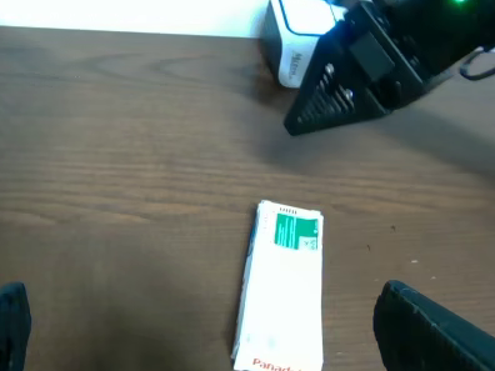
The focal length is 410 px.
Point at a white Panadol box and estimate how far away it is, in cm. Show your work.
Position in the image: (279, 332)
Edge pixels: (243, 286), (320, 297)
Size in the image = √((320 − 243)² + (297 − 286)²) = 78 px
True size ≈ 5.3 cm
Depth = focal length × true size / size in the image = 410 × 5.3 / 78 = 27.9 cm
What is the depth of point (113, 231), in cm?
32.2
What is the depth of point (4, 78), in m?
0.46
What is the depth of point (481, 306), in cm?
31.3
